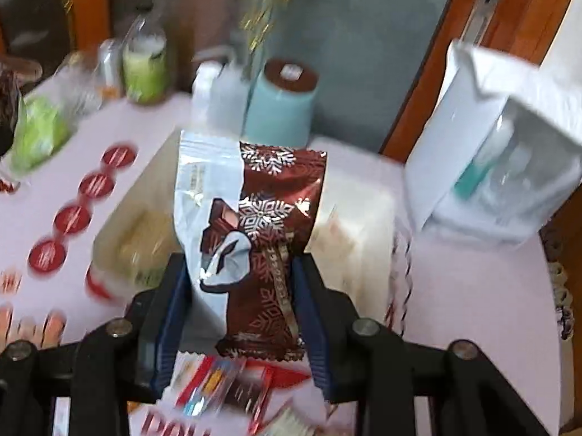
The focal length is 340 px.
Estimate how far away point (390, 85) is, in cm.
55.9
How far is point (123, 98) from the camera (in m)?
0.634
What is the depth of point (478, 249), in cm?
48.7
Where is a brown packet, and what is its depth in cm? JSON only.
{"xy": [246, 203], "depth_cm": 11.4}
